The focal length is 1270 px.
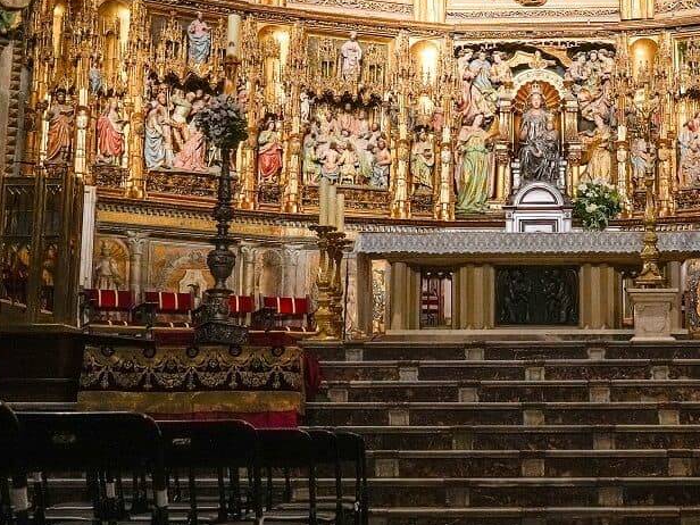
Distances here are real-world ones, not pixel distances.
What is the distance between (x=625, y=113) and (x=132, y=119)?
6.59 metres

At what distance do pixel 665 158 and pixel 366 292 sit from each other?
5471 mm

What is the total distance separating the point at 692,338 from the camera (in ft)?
41.3

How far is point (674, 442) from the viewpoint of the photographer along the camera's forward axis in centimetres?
909

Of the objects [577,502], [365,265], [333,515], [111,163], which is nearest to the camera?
[333,515]

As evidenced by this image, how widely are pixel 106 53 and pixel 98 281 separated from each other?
2960 millimetres

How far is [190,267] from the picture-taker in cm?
1681

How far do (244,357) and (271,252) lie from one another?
26.4 feet

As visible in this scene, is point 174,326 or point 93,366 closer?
point 93,366

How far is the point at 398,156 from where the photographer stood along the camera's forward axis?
57.9 ft

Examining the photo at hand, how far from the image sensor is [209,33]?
17.4 m

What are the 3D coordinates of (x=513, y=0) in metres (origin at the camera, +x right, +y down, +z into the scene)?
(2.36, -3.80, 18.22)

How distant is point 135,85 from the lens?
16849 millimetres

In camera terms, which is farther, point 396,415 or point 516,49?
point 516,49

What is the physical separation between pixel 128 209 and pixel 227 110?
5658mm

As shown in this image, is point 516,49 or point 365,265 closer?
point 365,265

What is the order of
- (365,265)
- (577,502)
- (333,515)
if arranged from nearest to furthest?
1. (333,515)
2. (577,502)
3. (365,265)

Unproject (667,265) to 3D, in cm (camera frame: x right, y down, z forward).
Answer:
(363, 4, 1424)

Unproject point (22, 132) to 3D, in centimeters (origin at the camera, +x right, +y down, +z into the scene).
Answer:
(-394, -161, 1630)

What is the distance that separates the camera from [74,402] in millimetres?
9132

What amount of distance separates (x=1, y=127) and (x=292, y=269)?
13.0 ft

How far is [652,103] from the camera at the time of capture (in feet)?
57.1

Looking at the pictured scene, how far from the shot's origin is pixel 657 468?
8605 mm
